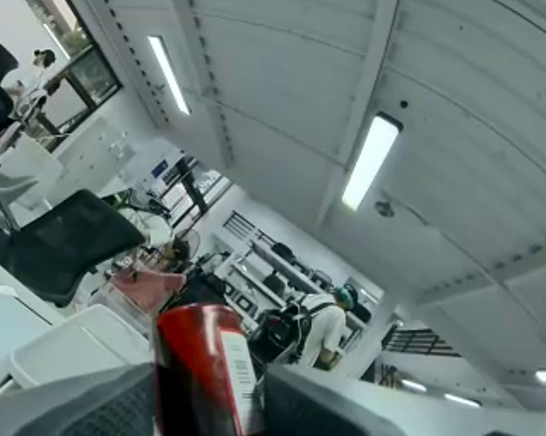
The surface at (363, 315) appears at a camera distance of 3.2 metres.
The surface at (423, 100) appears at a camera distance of 1.7 metres.
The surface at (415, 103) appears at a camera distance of 1.8 metres.
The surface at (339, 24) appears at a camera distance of 1.7 metres.
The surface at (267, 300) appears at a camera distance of 3.3 metres.
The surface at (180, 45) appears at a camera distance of 2.5 metres.
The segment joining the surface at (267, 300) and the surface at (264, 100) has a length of 2.4 metres.
